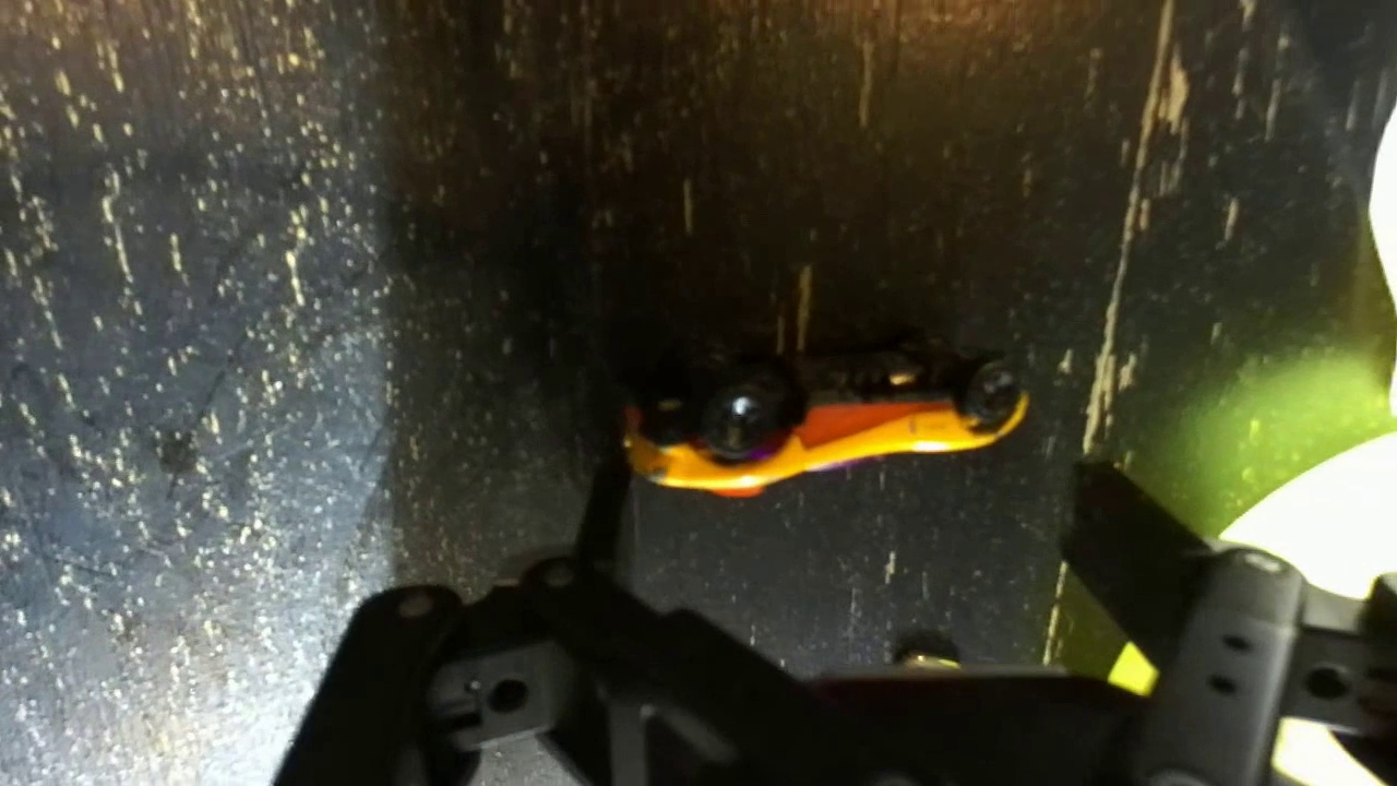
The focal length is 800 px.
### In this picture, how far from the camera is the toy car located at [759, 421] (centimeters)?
12.9 centimeters.

